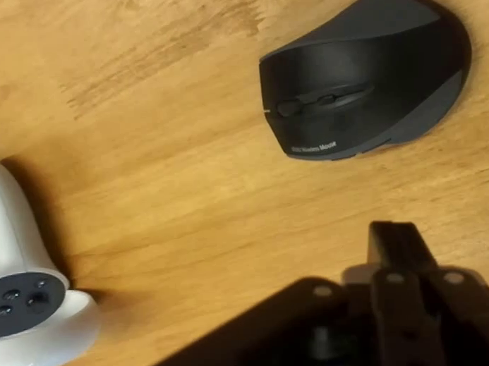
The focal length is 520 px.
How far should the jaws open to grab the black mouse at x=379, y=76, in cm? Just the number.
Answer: 6.8
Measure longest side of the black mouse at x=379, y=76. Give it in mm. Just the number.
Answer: 103
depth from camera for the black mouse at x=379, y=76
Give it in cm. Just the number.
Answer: 23.0
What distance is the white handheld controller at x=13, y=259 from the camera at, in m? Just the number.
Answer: 0.326
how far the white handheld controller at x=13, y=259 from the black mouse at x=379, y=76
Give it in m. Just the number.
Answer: 0.253
